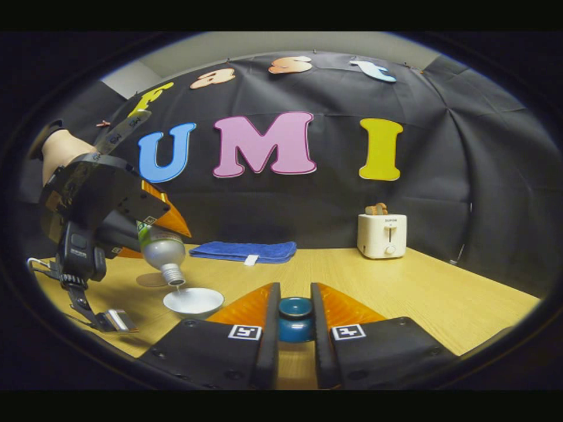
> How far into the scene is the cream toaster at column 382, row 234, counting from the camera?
0.437 m.
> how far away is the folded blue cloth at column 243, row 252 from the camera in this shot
0.542 m.
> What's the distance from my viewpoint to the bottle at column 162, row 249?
0.190 m.
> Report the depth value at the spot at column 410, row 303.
0.176 m.
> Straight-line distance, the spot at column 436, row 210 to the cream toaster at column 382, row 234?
0.342 m.
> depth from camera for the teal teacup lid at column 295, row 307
0.099 m.
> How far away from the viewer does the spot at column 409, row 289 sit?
0.229 m.
